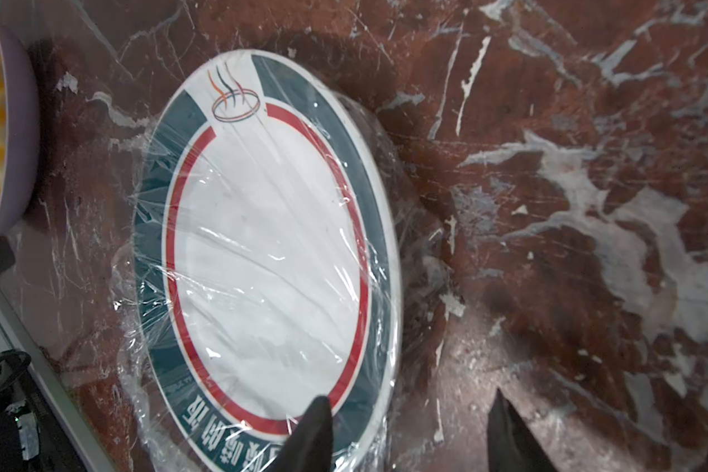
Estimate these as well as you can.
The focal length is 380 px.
The separation between the fingertips and the plastic wrap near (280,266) measures 98 mm.
